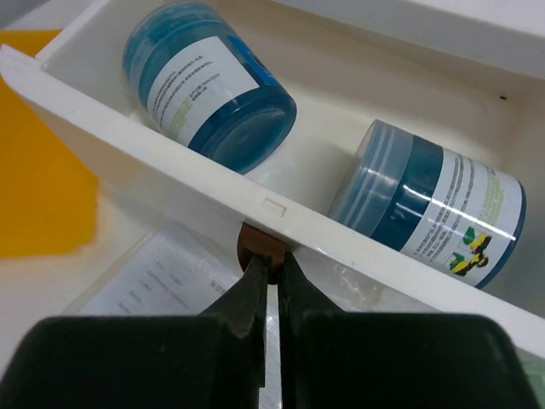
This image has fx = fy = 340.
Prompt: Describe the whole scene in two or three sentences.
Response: A black gripper is closed around a small brown knob on the front of a white drawer. The drawer is open, and two blue containers with white labels lie on their sides inside it. A bright orange-yellow object and a sheet with printed text can be seen outside the drawer.

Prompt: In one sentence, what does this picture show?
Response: A black gripper holds the knob of an open white drawer that has two labelled blue containers inside.

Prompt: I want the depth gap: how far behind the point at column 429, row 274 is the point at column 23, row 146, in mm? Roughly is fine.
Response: 228 millimetres

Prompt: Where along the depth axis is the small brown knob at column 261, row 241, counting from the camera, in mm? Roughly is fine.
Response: 134 millimetres

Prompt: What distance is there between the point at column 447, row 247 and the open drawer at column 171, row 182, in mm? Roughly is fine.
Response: 119 millimetres

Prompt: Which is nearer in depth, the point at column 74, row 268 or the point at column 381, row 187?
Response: the point at column 381, row 187

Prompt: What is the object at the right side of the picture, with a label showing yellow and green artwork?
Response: A blue plastic jar

